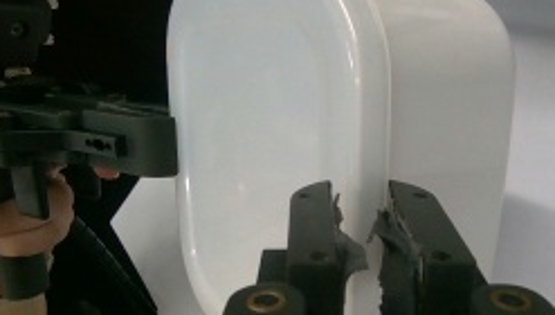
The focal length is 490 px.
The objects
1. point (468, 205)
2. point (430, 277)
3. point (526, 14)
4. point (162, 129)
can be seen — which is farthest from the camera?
point (526, 14)

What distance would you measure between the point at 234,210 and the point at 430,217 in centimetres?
10.2

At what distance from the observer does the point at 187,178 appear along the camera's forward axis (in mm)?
204

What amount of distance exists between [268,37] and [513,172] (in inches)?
5.07

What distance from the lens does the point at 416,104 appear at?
0.376 feet

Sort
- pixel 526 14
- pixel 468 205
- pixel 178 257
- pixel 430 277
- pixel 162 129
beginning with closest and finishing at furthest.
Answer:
1. pixel 430 277
2. pixel 468 205
3. pixel 162 129
4. pixel 526 14
5. pixel 178 257

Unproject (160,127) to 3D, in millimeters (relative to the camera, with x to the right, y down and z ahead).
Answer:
(-45, -11, 196)

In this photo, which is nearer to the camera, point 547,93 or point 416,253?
point 416,253

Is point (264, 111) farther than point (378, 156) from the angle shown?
Yes

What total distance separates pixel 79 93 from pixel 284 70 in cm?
15.0

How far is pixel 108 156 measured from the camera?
0.200m

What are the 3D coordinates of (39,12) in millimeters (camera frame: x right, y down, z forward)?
(-116, -71, 255)

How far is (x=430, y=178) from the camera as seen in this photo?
0.128 m

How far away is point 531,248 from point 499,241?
0.044 ft

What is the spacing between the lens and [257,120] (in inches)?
6.22

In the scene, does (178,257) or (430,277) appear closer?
(430,277)

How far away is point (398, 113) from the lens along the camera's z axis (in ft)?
0.361

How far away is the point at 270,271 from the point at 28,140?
0.145 meters

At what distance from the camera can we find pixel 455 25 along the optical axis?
0.130m

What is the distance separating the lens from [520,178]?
0.199 m

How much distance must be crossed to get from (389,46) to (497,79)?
55 millimetres

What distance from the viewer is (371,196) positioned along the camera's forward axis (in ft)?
0.337

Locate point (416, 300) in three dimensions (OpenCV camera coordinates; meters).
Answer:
(0.022, 0.023, 0.074)
